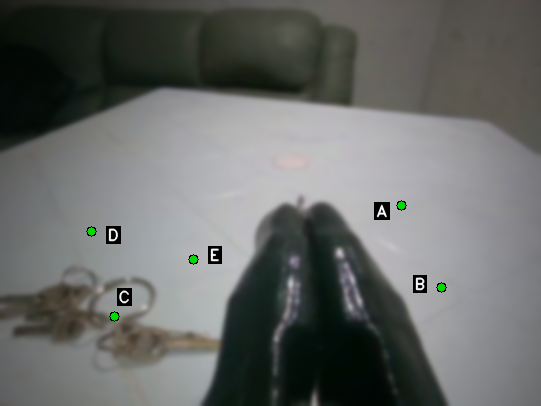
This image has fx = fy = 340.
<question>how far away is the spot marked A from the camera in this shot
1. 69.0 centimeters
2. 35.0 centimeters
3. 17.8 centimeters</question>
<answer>2</answer>
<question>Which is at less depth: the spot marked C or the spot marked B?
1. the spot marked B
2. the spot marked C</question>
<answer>2</answer>
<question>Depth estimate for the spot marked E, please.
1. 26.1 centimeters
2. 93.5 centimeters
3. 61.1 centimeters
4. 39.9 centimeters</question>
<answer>1</answer>
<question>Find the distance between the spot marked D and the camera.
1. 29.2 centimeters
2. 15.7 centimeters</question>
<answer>1</answer>
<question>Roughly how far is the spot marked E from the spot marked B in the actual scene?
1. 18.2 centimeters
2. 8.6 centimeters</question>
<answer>1</answer>
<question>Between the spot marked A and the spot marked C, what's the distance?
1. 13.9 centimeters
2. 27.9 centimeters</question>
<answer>2</answer>
